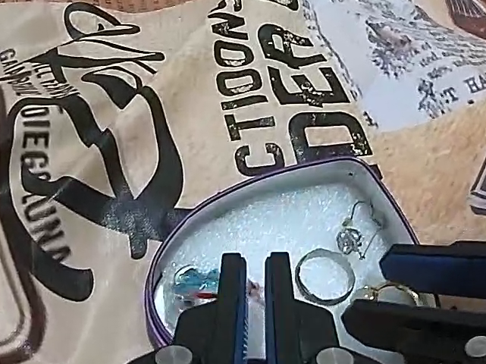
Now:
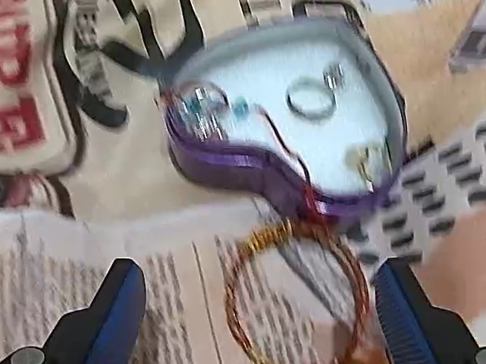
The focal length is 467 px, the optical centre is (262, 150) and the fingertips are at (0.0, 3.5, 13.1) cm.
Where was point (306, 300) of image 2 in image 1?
out of view
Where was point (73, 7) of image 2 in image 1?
[19, 123]
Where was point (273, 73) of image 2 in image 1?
[274, 236]
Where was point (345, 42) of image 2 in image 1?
[358, 187]
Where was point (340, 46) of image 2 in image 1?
[352, 192]
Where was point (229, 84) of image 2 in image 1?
[221, 255]
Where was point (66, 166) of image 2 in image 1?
[21, 348]
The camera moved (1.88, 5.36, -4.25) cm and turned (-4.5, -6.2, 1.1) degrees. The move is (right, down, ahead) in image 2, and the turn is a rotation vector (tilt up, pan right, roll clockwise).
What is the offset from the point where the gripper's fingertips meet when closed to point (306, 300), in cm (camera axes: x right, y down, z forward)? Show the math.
In image 1: out of view, so can't triangulate
Depth ≈ 16.9 cm
Right of the camera ≈ 1.7 cm
Down from the camera ≈ 5.7 cm
Offset = (right, down, depth) − fingertips = (1.7, 5.7, 16.9) − (0.0, 3.5, 13.1) = (1.7, 2.2, 3.8) cm
Would closing now pinch that exact spot? no
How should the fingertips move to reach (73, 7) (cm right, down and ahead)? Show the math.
In image 1: (19, 123)
Lens distortion: too large to triangulate
Depth ≈ 22.8 cm
Right of the camera ≈ -10.1 cm
Down from the camera ≈ -7.7 cm
Offset = (right, down, depth) − fingertips = (-10.1, -7.7, 22.8) − (0.0, 3.5, 13.1) = (-10.1, -11.2, 9.7) cm
Would closing now pinch that exact spot? no
